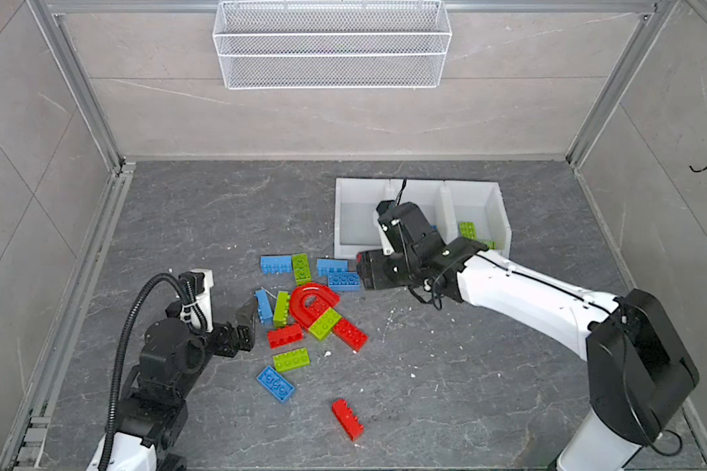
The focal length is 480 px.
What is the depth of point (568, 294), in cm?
52.5
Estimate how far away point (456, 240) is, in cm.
67.3
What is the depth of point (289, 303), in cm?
95.5
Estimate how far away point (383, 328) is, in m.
0.94
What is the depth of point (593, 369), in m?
0.48
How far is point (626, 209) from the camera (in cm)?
110.2
